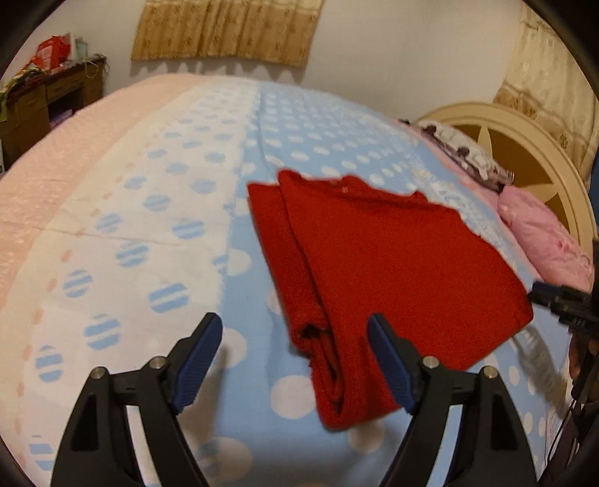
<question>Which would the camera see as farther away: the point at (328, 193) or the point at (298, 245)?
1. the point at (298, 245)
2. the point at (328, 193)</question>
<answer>2</answer>
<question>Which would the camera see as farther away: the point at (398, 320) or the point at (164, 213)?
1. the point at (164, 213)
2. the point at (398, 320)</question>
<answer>1</answer>
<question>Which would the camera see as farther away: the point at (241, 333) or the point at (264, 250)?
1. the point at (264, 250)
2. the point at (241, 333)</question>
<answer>1</answer>
